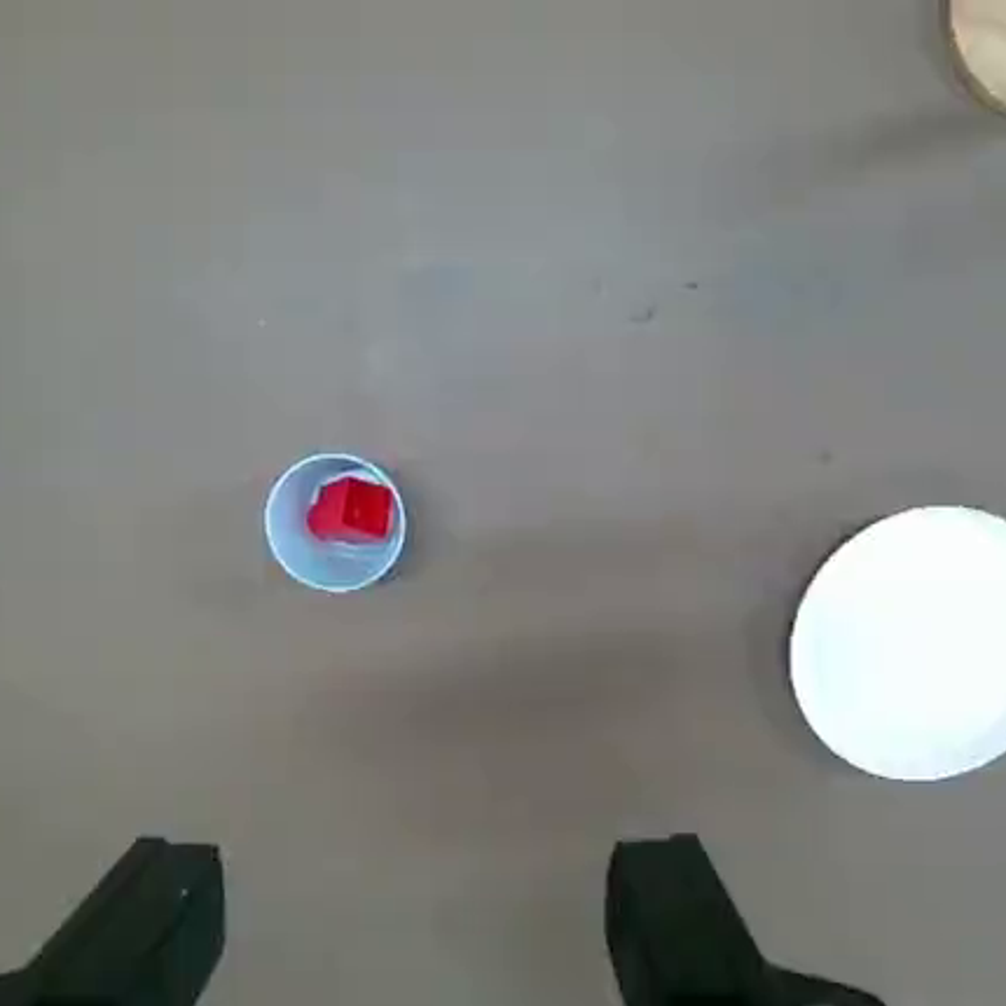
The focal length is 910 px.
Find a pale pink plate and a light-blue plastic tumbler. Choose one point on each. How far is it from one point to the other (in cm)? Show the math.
Pale pink plate: at (929, 644), depth ≈ 58.9 cm
Light-blue plastic tumbler: at (288, 534), depth ≈ 53.0 cm
Difference in the image plane ≈ 41.2 cm
Depth difference = 58.9 - 53.0 = 5.9 cm
Straight-line distance = √(difference in the image plane² + depth difference²) = √(41.2² + 5.9²) = 41.6 cm
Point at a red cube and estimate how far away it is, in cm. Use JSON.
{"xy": [352, 506], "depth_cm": 53.7}
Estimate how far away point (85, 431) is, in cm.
56.5
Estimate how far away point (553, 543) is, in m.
0.58
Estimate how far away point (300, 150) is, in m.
0.54
